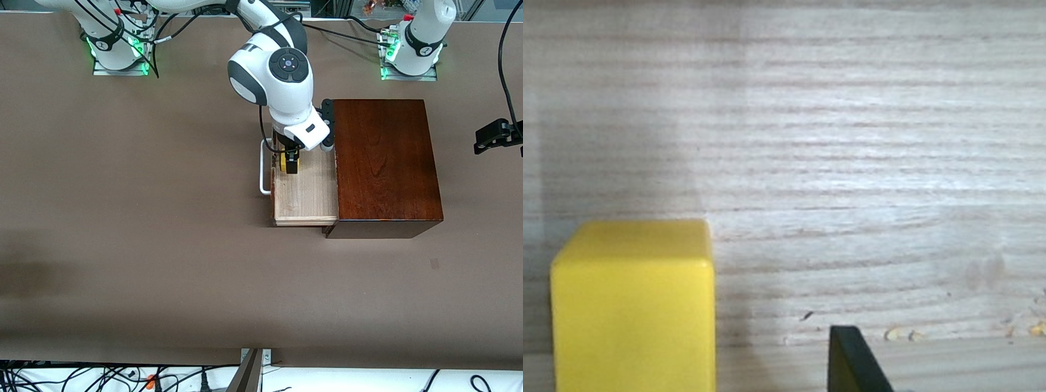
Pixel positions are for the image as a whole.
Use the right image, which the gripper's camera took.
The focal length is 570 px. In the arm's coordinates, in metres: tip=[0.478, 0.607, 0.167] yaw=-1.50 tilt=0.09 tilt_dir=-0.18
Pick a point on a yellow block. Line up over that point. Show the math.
Yellow block: pixel (634, 317)
Going straight down, the gripper lands at: (667, 325)
Offset right in the image ≈ -0.010 m
Offset up in the image ≈ 0.002 m
Image right, in the arm's axes = (cos(yaw), sin(yaw)) = (cos(-1.50), sin(-1.50)) = (0.071, -0.997)
Image up, in the arm's axes = (-sin(yaw), cos(yaw)) = (0.997, 0.071)
Move = offset right × image right + offset up × image up = -0.010 × (0.071, -0.997) + 0.002 × (0.997, 0.071) = (0.001, 0.010) m
Goal = tip + move = (0.478, 0.607) + (0.001, 0.010) = (0.479, 0.617) m
Distance to move = √(0.001² + 0.010²) = 0.010 m
Lined up before the move (within 0.02 m)? 0.010 < 0.02, so yes
